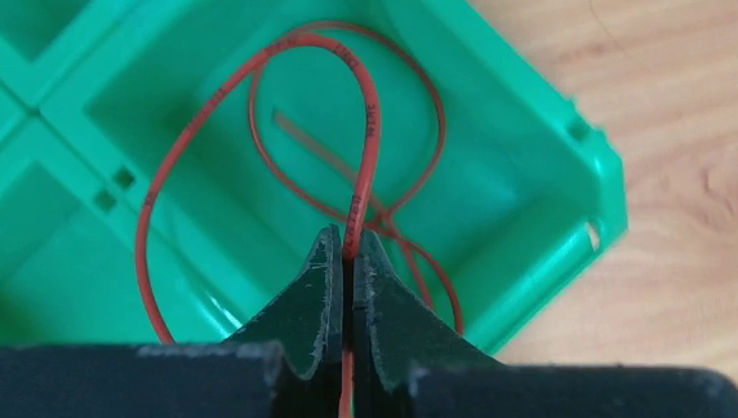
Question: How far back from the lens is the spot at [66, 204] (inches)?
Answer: around 9.0 in

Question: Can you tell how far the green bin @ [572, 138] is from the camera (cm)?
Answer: around 17.6 cm

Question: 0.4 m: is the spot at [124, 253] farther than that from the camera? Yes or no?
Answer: no

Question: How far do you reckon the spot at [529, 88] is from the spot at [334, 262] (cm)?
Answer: around 9.4 cm

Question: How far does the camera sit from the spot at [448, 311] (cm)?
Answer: around 23.5 cm

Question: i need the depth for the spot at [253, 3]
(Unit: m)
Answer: around 0.211 m

